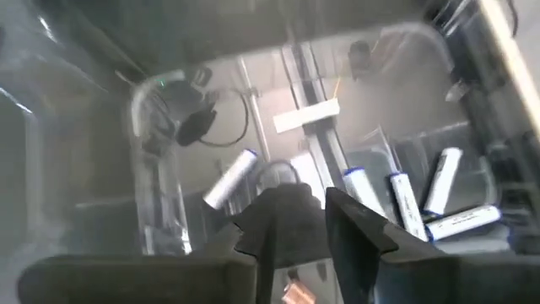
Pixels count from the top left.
(1) Checking alignment with the blue-and-white battery at pixel 450,155: does the arm go left or right?
(A) right (B) left
Solution: A
(2) Checking alignment with the white-and-blue battery at pixel 360,190: does the arm go left or right?
(A) left (B) right
Solution: B
(3) Checking alignment with the white battery at pixel 218,194: does the arm go left or right?
(A) right (B) left
Solution: B
(4) Approach-axis distance from fingertips to the blue-and-white battery at pixel 450,155, please.
(A) 21.5 centimetres (B) 6.6 centimetres (C) 12.0 centimetres
Solution: B
(5) How much further along its pointing direction must the tool tip go to reach the level of the white battery at pixel 218,194?
(A) 31.4 centimetres (B) 6.6 centimetres (C) 14.4 centimetres (D) 3.1 centimetres
Solution: B
(6) What advance is still needed to bring the fingertips level with the white-and-blue battery at pixel 360,190?
(A) 9.8 centimetres (B) 6.2 centimetres
Solution: B
